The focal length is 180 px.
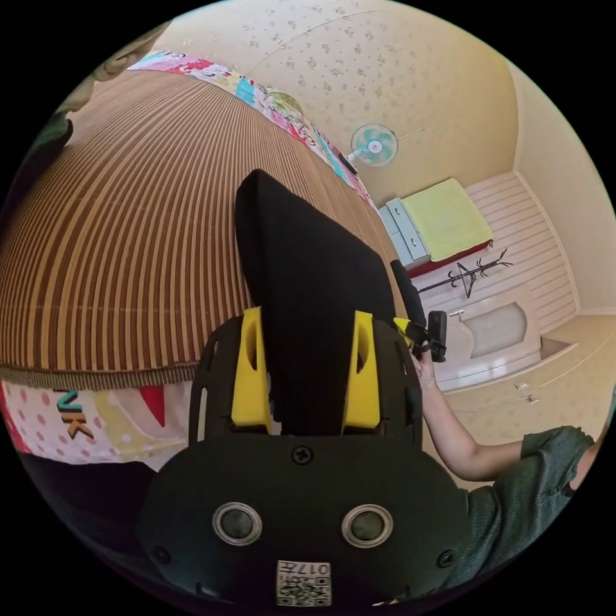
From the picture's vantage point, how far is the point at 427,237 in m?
2.416

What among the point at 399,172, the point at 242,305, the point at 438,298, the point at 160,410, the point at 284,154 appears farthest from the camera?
the point at 438,298

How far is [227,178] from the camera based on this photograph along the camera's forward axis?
0.285 metres

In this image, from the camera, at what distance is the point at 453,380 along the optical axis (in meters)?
2.589

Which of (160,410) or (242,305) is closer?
(160,410)

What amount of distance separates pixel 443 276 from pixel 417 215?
113.9 cm

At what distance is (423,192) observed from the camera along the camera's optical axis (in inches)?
92.61

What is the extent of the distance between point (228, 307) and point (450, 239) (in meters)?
3.306

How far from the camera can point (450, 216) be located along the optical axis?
7.071 feet

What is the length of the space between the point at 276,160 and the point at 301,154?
1.134 ft

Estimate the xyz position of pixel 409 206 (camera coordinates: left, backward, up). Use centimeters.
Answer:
(-173.5, -252.4, 188.6)

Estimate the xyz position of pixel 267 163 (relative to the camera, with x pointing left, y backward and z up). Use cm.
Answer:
(12.9, -42.5, 45.7)

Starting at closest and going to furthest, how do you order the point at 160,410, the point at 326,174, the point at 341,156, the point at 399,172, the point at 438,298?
the point at 160,410, the point at 326,174, the point at 341,156, the point at 399,172, the point at 438,298

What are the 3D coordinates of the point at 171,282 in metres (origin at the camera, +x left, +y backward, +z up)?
(0.162, -0.173, 0.038)

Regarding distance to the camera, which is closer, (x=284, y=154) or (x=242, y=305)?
(x=242, y=305)

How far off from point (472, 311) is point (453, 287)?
558 millimetres

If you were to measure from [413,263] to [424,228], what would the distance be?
0.647m

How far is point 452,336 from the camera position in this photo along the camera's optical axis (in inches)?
105.54

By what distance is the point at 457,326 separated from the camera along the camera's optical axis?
102.81 inches

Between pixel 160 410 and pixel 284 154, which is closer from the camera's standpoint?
pixel 160 410

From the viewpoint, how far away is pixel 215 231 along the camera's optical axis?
23.9 cm

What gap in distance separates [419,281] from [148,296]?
3.658m

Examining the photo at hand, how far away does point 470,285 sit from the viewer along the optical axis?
235.1 centimetres
